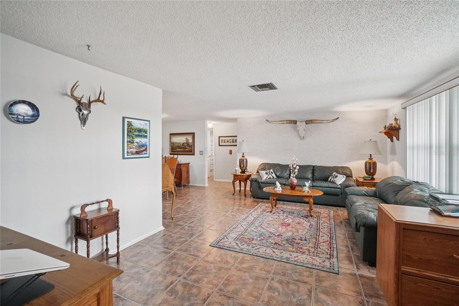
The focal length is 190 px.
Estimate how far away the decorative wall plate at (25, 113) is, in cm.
170.4
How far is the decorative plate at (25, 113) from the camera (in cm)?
170.4
